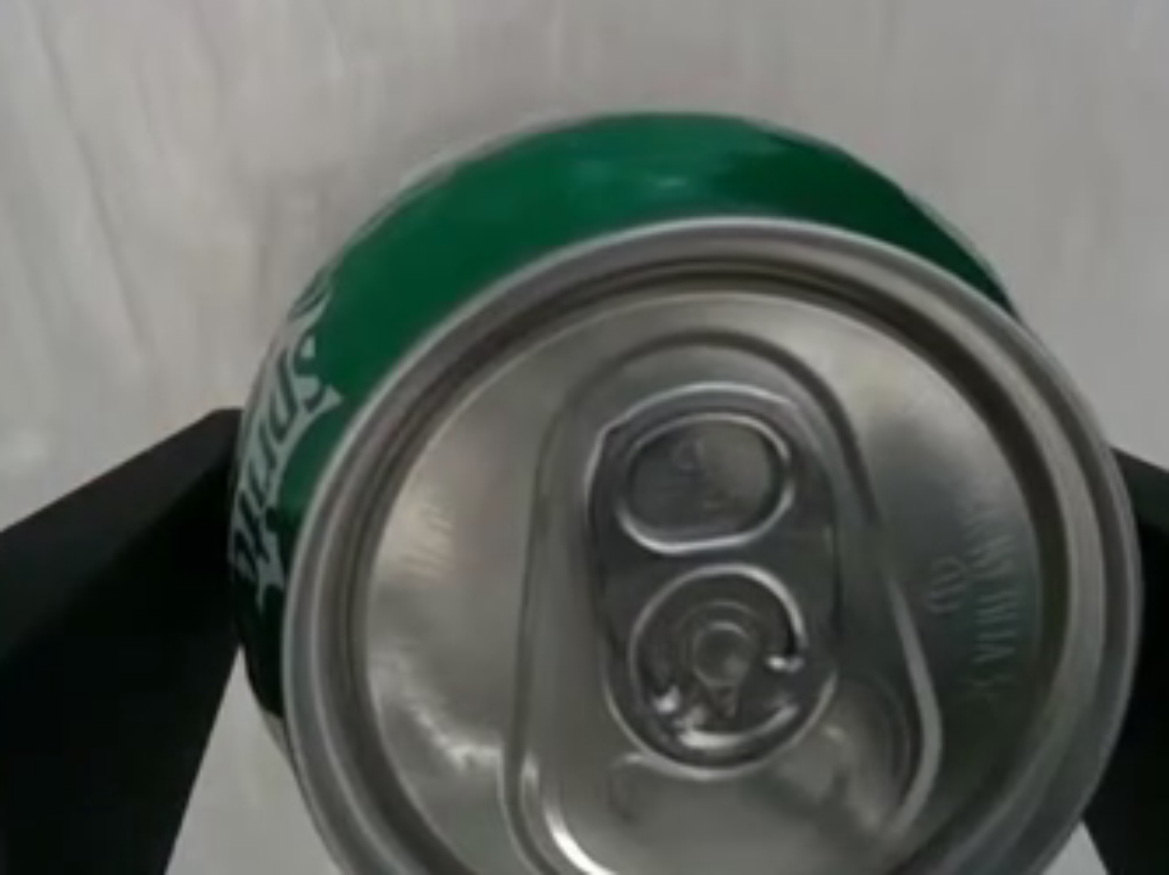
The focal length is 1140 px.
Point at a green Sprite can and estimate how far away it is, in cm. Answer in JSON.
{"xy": [684, 558], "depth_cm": 6.5}
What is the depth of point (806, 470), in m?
0.07
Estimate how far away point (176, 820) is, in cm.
8.6
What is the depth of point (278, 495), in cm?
7.5
